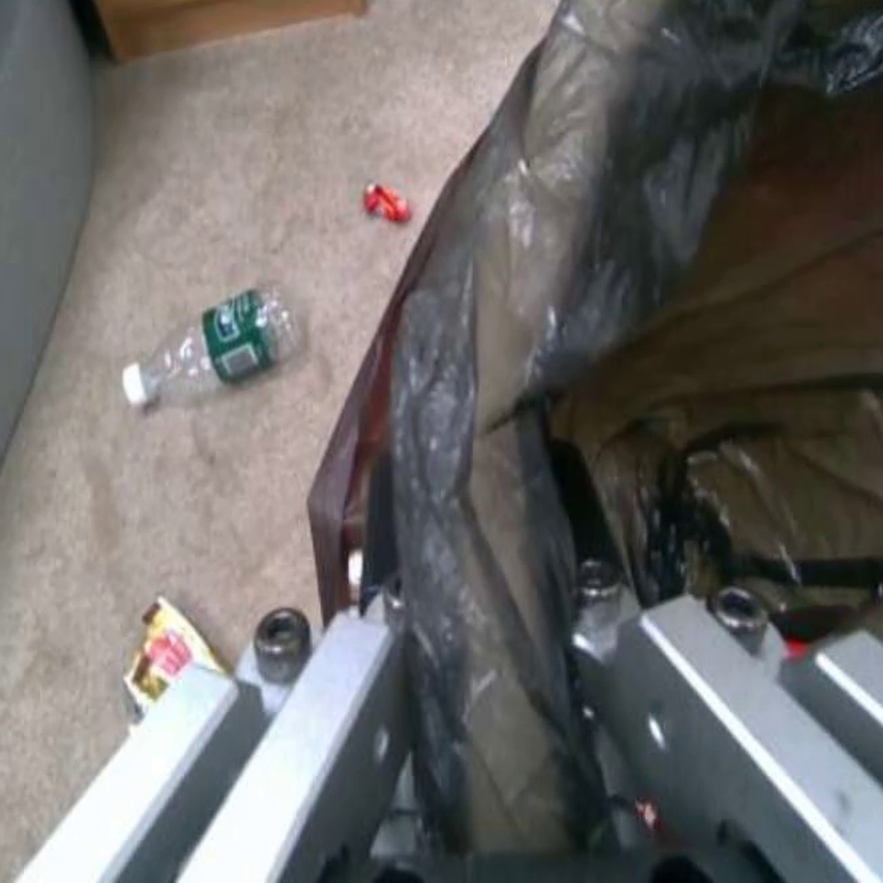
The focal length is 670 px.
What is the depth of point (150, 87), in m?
1.041
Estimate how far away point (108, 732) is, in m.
0.567
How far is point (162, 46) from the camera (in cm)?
109.4
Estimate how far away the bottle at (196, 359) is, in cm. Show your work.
True size ≈ 18.6 cm
Endpoints: (125, 395), (290, 313)
Size in the image = sqrt((290 - 125)^2 + (395 - 313)^2) = 184 px
Distance = focal length * true size / size in the image = 670 * 18.6 / 184 = 67.7 cm
